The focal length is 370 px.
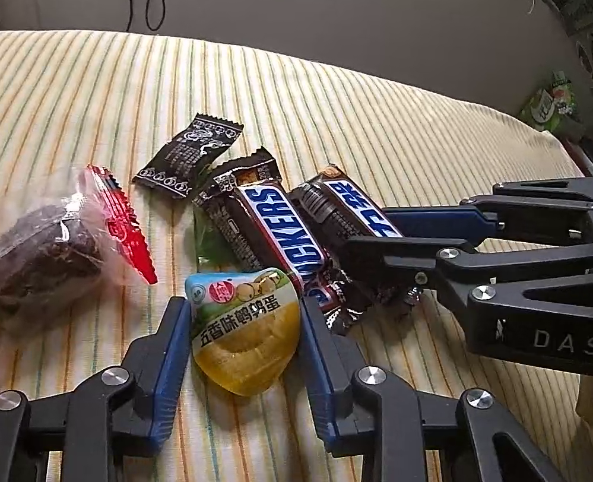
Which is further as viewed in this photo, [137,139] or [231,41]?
[231,41]

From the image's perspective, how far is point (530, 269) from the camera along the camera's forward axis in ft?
0.314

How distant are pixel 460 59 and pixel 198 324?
0.756 m

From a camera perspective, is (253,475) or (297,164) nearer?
(253,475)

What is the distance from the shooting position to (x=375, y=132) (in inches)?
9.12

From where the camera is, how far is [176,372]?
0.290 feet

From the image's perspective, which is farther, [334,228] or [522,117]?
[522,117]

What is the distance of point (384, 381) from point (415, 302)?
0.249 feet

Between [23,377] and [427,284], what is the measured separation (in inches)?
5.34

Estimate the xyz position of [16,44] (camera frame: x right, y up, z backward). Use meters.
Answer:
(-0.181, 0.129, -0.162)

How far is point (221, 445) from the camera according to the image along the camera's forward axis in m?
0.100

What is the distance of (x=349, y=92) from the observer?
25.1cm

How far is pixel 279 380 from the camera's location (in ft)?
0.393

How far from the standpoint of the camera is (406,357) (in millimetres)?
146

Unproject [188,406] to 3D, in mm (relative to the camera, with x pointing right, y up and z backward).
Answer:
(-32, -53, -103)

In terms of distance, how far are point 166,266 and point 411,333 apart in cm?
10.7

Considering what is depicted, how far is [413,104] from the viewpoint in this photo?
0.283m

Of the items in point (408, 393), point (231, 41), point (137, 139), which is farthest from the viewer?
point (231, 41)

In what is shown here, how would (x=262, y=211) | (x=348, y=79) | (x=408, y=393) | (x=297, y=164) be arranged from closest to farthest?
(x=408, y=393), (x=262, y=211), (x=297, y=164), (x=348, y=79)

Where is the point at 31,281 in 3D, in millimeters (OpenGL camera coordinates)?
(-75, -13, -85)

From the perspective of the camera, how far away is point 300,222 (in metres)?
0.137

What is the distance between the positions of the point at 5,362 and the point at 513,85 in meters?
0.986

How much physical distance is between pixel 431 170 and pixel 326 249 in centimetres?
12.7
